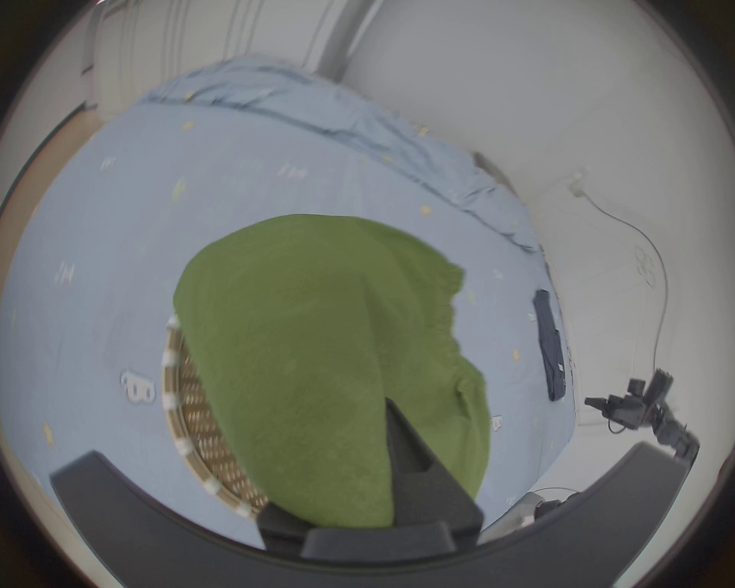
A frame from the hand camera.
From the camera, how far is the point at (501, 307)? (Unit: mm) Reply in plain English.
Along the camera's viewing axis, the point at (501, 307) is 485 millimeters out.

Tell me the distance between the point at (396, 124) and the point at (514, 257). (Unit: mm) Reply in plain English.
Straight-line distance, the point at (396, 124) to the point at (514, 257): 675 millimeters.

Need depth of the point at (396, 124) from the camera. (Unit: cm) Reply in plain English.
Looking through the camera, the point at (396, 124) is about 55.7 centimeters away.

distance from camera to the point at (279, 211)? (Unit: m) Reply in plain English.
From the lens, the point at (279, 211) is about 0.287 meters away.

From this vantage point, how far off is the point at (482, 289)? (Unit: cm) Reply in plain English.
The depth of the point at (482, 289) is 46.7 centimeters.

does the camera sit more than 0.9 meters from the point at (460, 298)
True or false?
False

